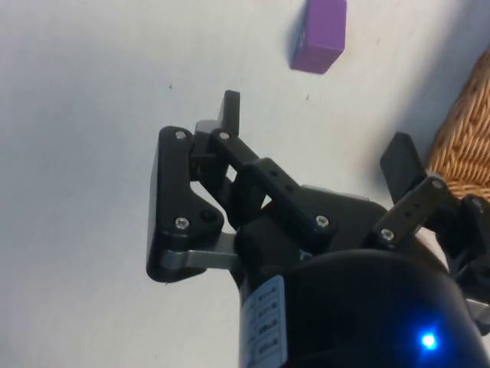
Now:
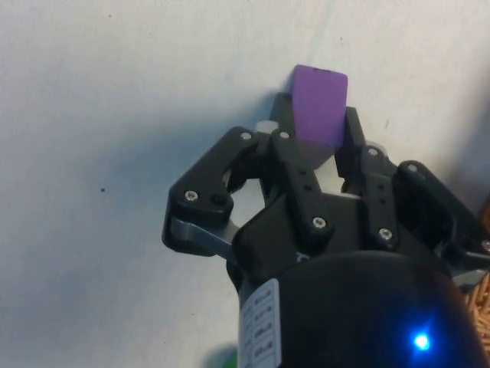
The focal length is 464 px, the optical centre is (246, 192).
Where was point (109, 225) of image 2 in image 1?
[172, 116]
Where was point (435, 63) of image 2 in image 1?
out of view
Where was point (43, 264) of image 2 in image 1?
[123, 145]
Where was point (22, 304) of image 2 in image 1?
[105, 178]
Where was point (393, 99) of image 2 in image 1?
[383, 23]
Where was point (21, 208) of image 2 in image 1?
[112, 100]
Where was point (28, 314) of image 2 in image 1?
[108, 187]
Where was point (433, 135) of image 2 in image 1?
[411, 52]
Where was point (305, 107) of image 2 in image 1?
[318, 23]
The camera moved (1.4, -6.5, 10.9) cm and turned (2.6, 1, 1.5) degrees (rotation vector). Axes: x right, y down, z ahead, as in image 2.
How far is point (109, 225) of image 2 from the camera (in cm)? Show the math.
Match in image 1: (172, 116)
Lens distortion: small
Without the rotation = (172, 116) rotated by (-2.6, -1, -1.5) degrees = (162, 139)
Disparity in y = 139 - 225 = -86 px
Pixels from centre = 139 - 192 = -53 px
Depth = (focal length * move down - pixels from centre * move ahead) / disparity = (464 * (-6.5) - (-53) * 10.9) / (-86) = (-3016 - (-577.7)) / (-86) = -2438.3 / (-86) = 28.4 cm
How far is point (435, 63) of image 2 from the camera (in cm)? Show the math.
Match in image 1: out of view, so can't triangulate
Depth: about 25.2 cm
